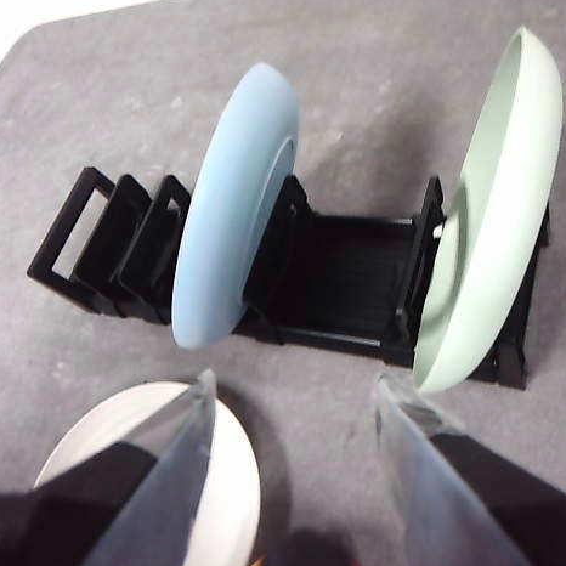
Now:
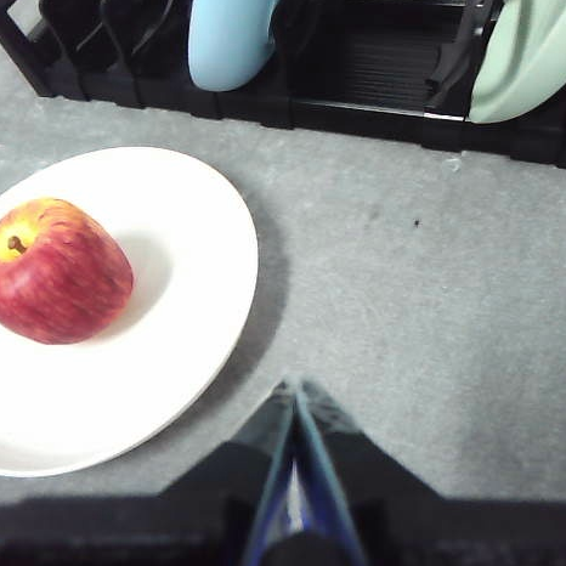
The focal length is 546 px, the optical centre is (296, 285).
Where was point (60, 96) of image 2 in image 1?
[103, 314]
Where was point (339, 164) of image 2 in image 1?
[321, 381]
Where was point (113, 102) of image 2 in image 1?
[144, 320]
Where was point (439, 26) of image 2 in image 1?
[395, 237]
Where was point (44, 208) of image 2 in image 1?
hidden
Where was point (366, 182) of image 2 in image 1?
[343, 400]
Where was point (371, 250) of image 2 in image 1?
[349, 471]
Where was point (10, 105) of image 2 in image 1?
[67, 322]
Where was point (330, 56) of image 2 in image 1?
[309, 271]
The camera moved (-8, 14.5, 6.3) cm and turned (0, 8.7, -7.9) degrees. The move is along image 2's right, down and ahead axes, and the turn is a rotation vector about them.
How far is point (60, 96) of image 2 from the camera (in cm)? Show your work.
In image 1: (103, 314)
Lens distortion: small
With the camera's turn undone = (103, 314) rotated by (0, -8.7, 7.9) degrees = (2, 281)
Disparity in y = 281 - 96 = 185 px
Pixels from centre = 281 - 285 = -4 px
Depth = (focal length × move down - pixels from centre × move ahead) / disparity = (546 × 14.5 - (-4) × 6.3) / 185 = (7917 - (-25.2)) / 185 = 7942.2 / 185 = 42.9 cm
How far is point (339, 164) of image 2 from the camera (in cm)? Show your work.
In image 1: (321, 381)
Lens distortion: small
With the camera's turn undone = (321, 381) rotated by (0, -8.7, 7.9) degrees = (225, 378)
Disparity in y = 378 - 164 = 214 px
Pixels from centre = 378 - 285 = 93 px
Depth = (focal length × move down - pixels from centre × move ahead) / disparity = (546 × 14.5 - 93 × 6.3) / 214 = (7917 - 585.9) / 214 = 7331.1 / 214 = 34.3 cm
